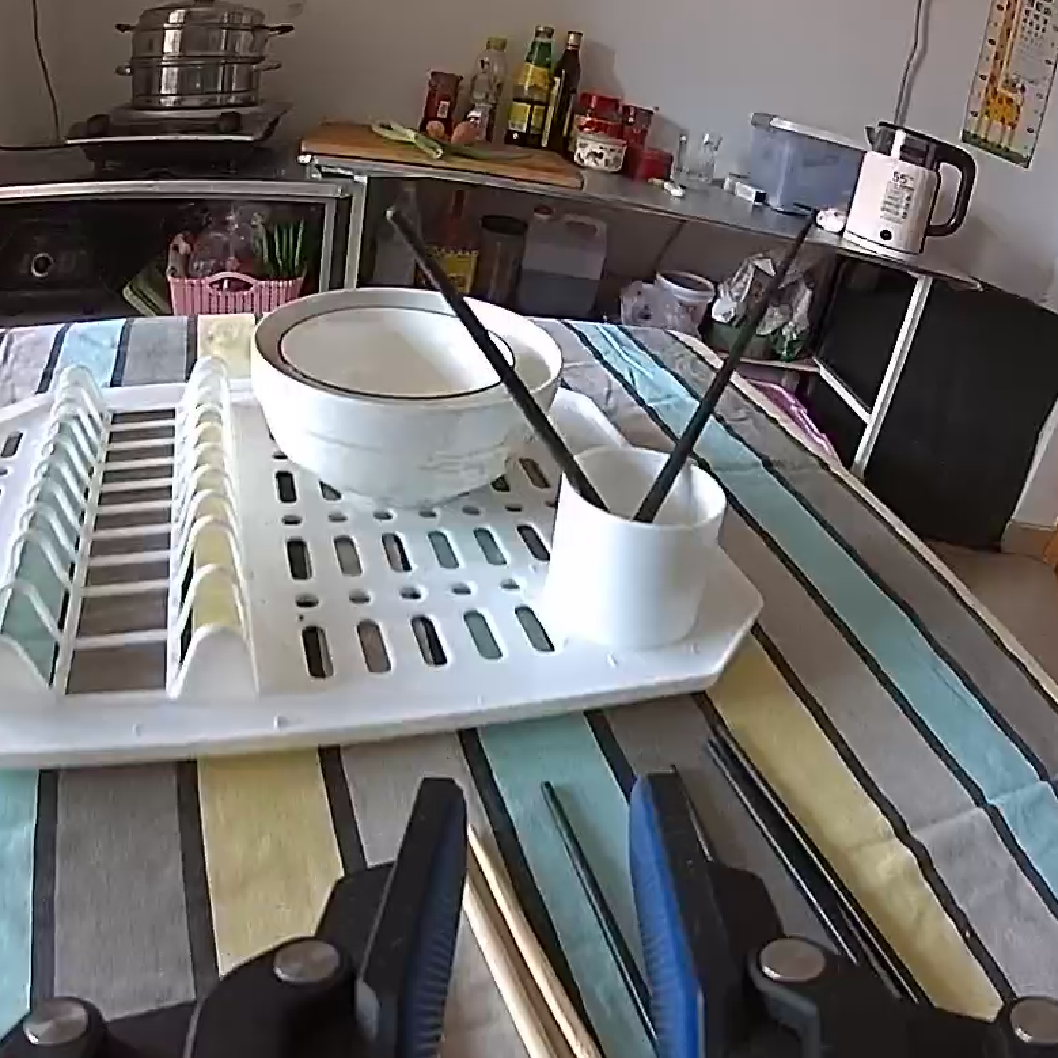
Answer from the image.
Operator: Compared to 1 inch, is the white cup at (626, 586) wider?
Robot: Yes
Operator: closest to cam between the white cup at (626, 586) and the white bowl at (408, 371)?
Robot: The white cup is nearer the lens.
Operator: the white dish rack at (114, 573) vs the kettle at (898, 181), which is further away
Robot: Farther: the kettle
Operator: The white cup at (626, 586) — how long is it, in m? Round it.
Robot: Estimated 0.09 metres.
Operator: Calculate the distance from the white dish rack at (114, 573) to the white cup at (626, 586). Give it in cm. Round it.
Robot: roughly 22 centimetres
